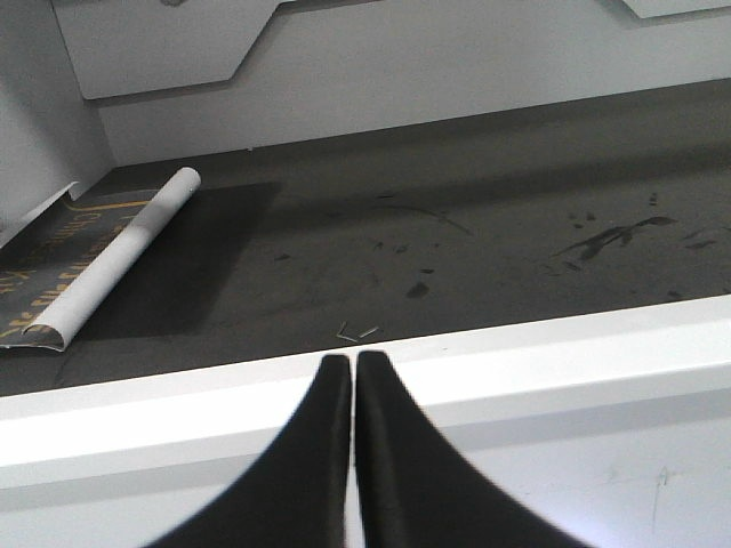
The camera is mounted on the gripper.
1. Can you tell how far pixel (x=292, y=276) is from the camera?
21.4 in
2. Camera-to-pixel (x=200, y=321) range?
19.2 in
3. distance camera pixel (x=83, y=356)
17.9 in
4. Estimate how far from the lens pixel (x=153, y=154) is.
42.1 in
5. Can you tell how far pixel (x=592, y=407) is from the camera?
13.5 in
